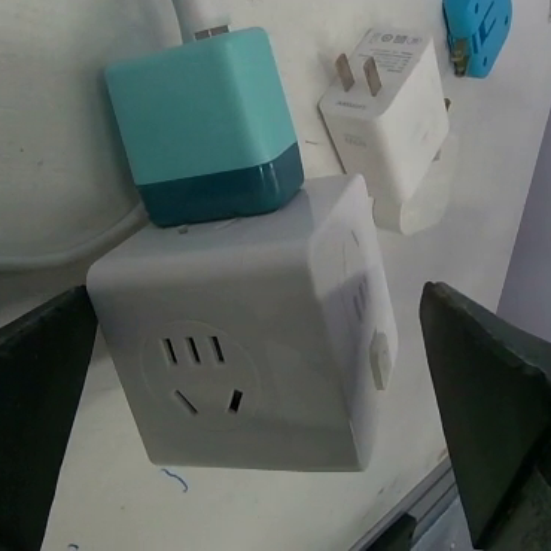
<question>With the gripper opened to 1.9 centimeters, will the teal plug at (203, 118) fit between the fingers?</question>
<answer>no</answer>
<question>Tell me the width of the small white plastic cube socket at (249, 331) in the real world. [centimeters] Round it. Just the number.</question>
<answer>7</answer>
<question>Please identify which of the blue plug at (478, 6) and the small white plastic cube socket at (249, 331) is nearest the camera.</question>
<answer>small white plastic cube socket</answer>
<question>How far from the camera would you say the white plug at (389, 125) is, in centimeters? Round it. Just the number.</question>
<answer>23</answer>
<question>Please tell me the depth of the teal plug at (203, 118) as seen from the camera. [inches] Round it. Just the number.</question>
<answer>5</answer>
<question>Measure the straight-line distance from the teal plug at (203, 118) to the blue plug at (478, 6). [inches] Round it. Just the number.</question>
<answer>9</answer>
